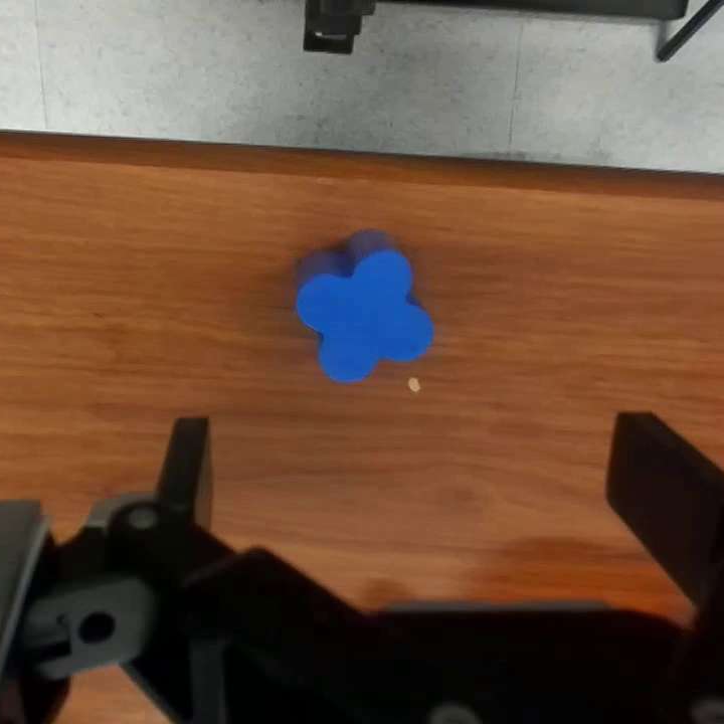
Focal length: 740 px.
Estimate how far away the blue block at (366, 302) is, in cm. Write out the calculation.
True size ≈ 3.4 cm
Edge pixels: (308, 326), (412, 285)
Size in the image = √((412 - 308)² + (326 - 285)²) = 112 px
Depth = focal length · true size / size in the image = 740 · 3.4 / 112 = 22.5 cm
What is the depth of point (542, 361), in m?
0.266
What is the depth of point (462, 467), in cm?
28.1
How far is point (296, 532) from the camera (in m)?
0.294
